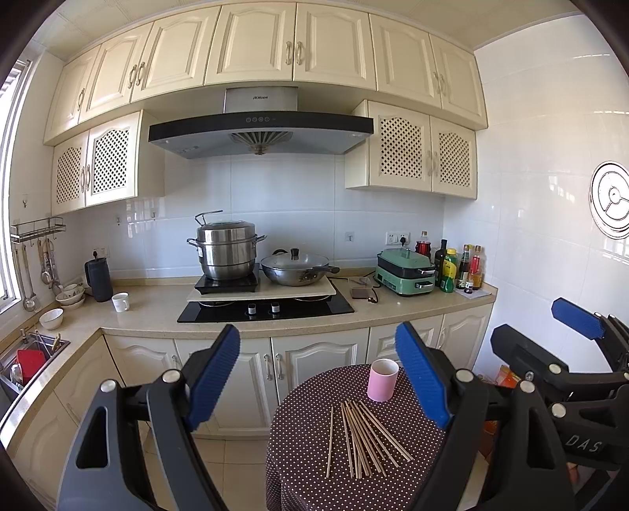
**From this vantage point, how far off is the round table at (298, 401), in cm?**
62.1 centimeters

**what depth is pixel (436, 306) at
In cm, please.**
102.9 centimeters

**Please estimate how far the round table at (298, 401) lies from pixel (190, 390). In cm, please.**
65.3 centimeters

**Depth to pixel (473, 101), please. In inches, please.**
36.0 inches

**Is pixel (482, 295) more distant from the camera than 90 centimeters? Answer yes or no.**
yes

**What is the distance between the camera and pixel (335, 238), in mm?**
1430 millimeters

